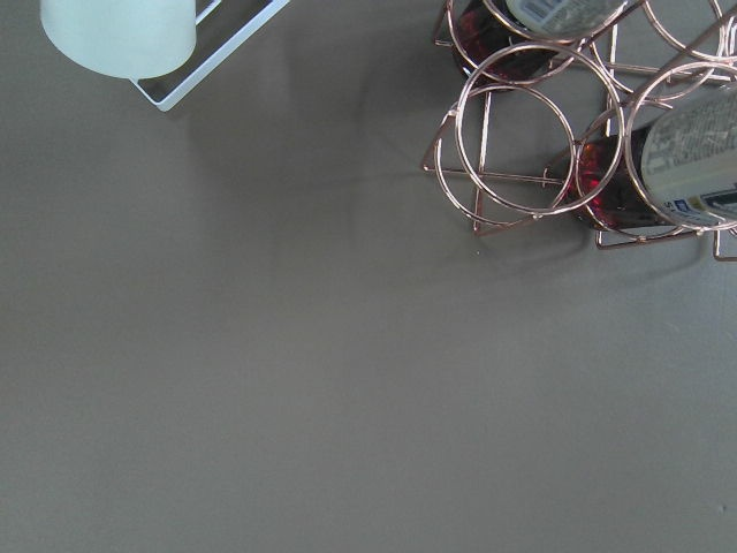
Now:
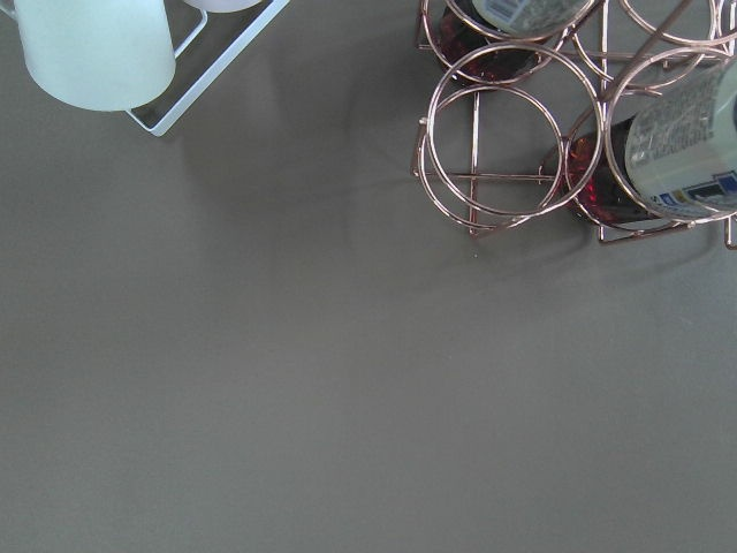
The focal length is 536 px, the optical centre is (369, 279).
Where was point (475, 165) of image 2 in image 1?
[482, 163]
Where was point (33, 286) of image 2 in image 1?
[23, 257]
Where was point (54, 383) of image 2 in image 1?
[40, 359]
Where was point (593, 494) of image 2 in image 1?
[577, 490]
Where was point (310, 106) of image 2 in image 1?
[322, 93]
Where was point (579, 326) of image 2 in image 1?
[573, 327]
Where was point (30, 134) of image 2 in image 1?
[27, 99]
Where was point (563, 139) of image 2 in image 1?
[576, 143]
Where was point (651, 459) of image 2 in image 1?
[633, 458]
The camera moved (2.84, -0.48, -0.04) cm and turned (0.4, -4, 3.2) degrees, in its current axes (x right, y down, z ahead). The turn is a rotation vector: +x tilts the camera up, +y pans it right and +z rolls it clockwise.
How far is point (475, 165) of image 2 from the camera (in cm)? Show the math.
Match in image 1: (482, 163)
Lens distortion: small
Without the rotation = (482, 163) rotated by (-0.4, 4, -3.2) degrees = (515, 158)
Shift in x = 515 - 475 = 40 px
Pixels from centre = 515 - 369 = 146 px
Depth = (focal length * move right - pixels from centre * move ahead) / shift = (536 * 2.84 - 146 * (-0.04)) / 40 = (1522.24 - (-5.84)) / 40 = 1528.08 / 40 = 38.2 cm
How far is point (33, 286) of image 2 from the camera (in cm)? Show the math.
Match in image 1: (23, 257)
Lens distortion: small
Without the rotation = (23, 257) rotated by (-0.4, 4, -3.2) degrees = (73, 279)
Shift in x = 73 - 33 = 40 px
Pixels from centre = 73 - 369 = -296 px
Depth = (focal length * move right - pixels from centre * move ahead) / shift = (536 * 2.84 - (-296) * (-0.04)) / 40 = (1522.24 - 11.84) / 40 = 1510.4 / 40 = 37.8 cm
